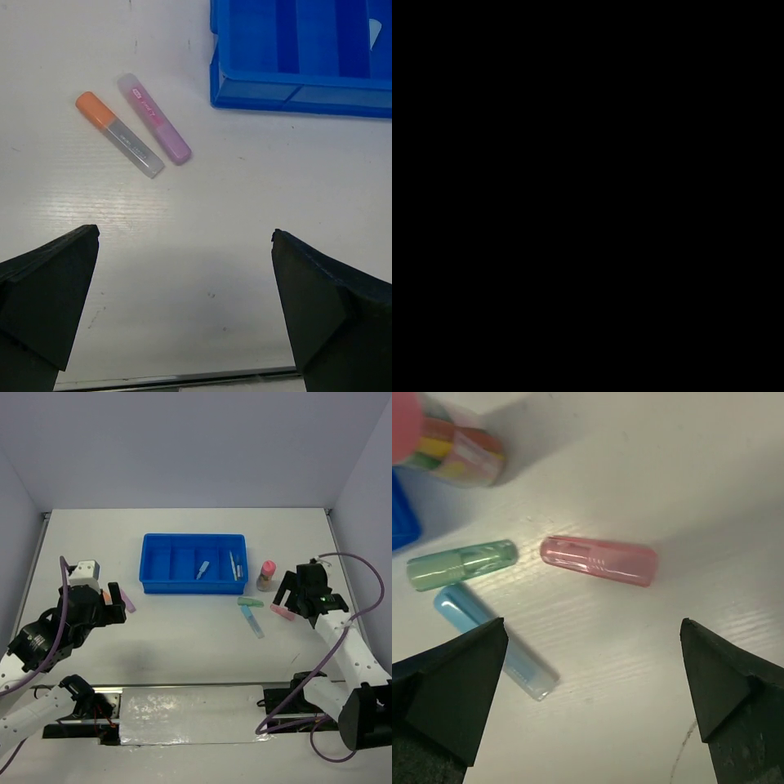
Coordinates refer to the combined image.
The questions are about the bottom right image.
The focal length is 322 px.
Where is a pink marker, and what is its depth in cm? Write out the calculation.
Pixel: (598, 561)
Edge pixels: (541, 545), (657, 568)
Size in pixels = √((657 - 541)² + (568 - 545)²) = 118 px
Real size ≈ 8.6 cm
Depth = focal length × real size / size in pixels = 322 × 8.6 / 118 = 23.5 cm
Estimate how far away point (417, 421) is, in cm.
13.7
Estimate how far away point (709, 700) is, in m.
0.107
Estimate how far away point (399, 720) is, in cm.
7.3
